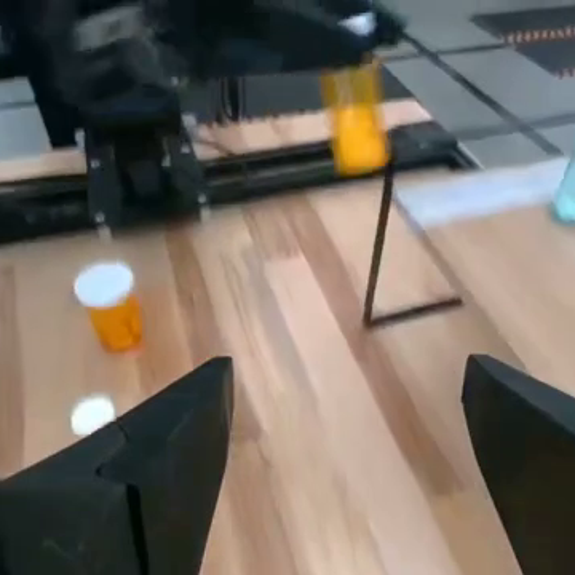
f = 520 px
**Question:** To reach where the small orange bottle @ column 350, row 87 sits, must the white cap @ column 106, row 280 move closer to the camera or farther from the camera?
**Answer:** closer

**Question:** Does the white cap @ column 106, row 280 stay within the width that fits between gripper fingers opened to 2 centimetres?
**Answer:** No.

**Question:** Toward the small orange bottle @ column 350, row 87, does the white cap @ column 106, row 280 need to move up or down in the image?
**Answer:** up

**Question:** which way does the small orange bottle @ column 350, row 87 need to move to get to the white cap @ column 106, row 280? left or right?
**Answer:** left

